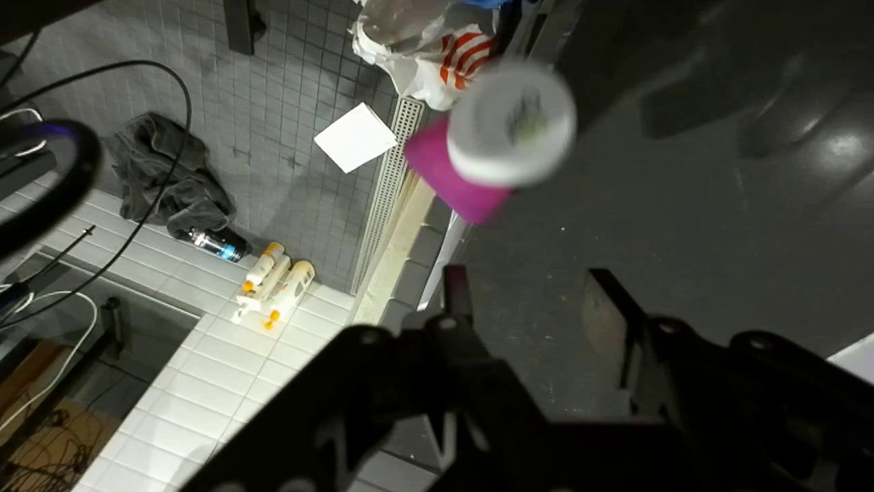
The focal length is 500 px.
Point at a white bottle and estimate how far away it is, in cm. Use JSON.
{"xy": [295, 282], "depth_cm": 188.4}
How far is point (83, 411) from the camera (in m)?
2.455
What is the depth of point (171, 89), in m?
1.564
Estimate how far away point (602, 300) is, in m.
0.151
